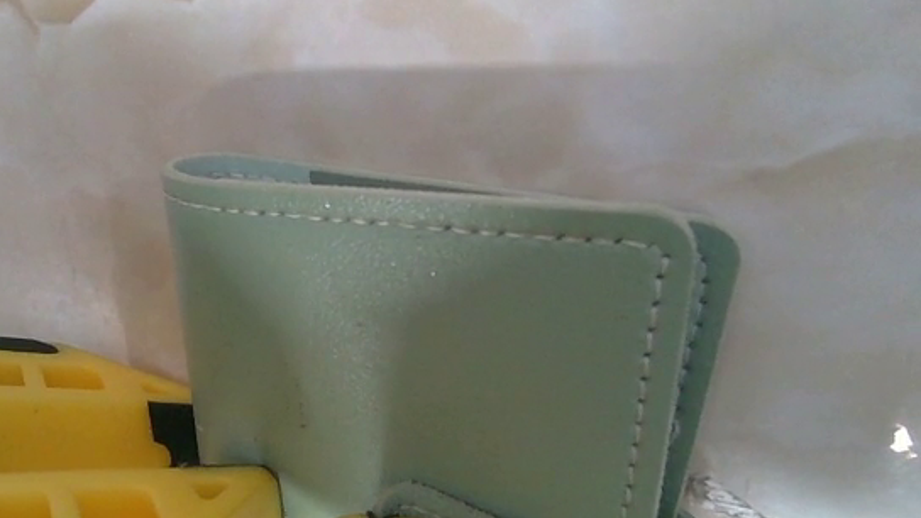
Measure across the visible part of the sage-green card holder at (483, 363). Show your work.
Physical span ~ 7.4 cm
Edges: (189, 375), (693, 437)
Span in pixels = sqrt((693 - 189)**2 + (437 - 375)**2) = 508 px
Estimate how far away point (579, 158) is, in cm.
8.4
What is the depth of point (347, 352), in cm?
8.8
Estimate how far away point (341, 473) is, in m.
0.097
